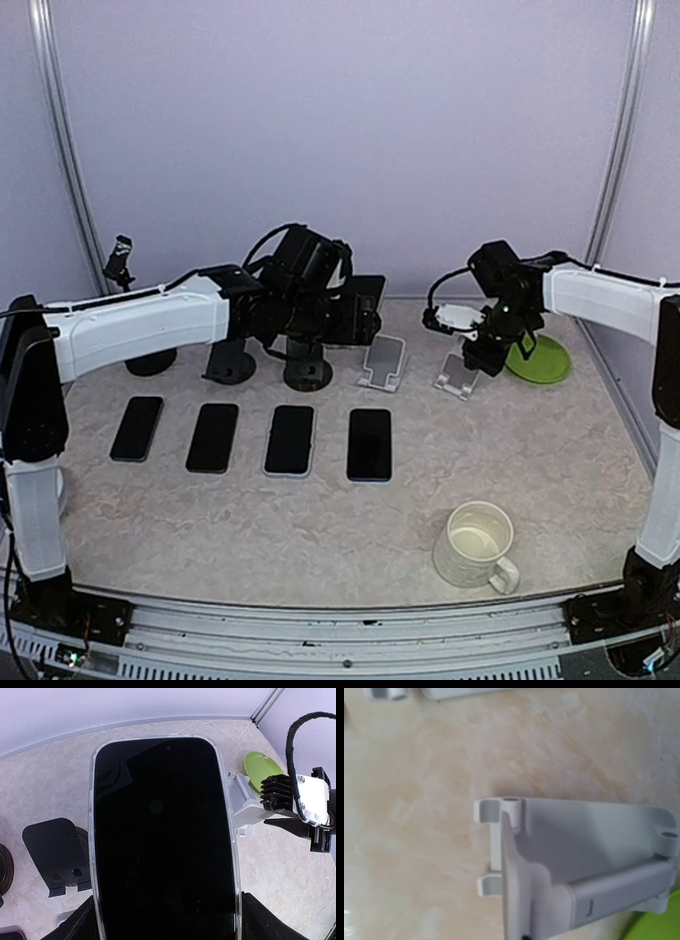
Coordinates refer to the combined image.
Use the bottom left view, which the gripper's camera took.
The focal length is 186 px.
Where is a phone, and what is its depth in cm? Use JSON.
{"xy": [163, 835], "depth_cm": 8.7}
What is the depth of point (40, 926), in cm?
19.5
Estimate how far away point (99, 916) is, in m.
0.08
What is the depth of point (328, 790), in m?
0.14
